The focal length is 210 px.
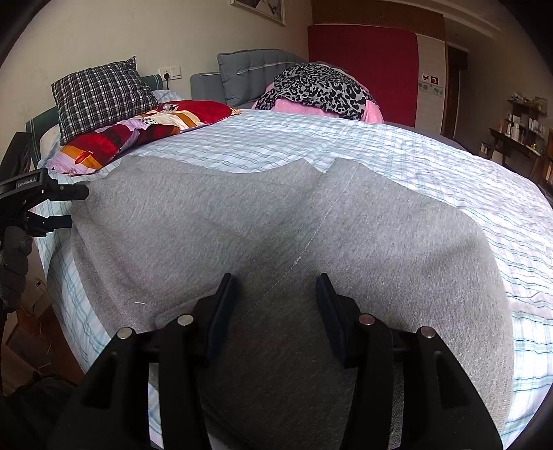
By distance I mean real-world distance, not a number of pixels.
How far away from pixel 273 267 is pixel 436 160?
543 mm

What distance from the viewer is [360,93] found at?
2.814 feet

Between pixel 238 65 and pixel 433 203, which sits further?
pixel 238 65

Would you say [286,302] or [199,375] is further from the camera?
[286,302]

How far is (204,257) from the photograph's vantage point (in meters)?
0.15

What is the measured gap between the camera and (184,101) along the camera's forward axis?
0.75 m

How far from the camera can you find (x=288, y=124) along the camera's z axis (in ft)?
2.05

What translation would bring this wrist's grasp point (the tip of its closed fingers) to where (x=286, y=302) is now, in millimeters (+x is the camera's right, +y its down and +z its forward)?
(6, 5, -15)

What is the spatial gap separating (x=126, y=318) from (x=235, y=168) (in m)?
0.29

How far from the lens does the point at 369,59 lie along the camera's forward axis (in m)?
2.27

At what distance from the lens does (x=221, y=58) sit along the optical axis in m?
1.05

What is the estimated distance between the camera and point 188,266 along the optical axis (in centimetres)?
14.6

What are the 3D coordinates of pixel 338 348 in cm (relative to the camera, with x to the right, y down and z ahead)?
(2.5, 4.7, 7.0)

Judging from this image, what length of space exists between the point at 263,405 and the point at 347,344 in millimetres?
49

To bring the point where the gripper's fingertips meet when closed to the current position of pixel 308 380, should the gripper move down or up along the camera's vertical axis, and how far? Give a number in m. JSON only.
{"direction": "down", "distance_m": 0.035}

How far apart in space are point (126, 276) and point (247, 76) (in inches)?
63.56

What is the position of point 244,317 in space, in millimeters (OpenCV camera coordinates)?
(-16, 49, 108)

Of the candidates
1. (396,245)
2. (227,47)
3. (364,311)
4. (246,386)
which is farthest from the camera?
(227,47)

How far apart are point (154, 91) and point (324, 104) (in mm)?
884

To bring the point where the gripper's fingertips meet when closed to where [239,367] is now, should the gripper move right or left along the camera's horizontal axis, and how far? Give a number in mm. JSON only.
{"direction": "left", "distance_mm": 18}

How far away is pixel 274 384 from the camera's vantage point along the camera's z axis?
3.10 inches

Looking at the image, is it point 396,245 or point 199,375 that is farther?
point 396,245

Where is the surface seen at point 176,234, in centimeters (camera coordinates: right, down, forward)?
(-8.4, 0.7, 16.9)

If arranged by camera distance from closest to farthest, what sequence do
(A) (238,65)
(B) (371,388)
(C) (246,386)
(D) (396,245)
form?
(B) (371,388)
(C) (246,386)
(D) (396,245)
(A) (238,65)

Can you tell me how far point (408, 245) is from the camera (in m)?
0.14

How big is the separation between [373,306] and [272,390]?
7.1 cm

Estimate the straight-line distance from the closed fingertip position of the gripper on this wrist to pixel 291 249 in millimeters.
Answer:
27
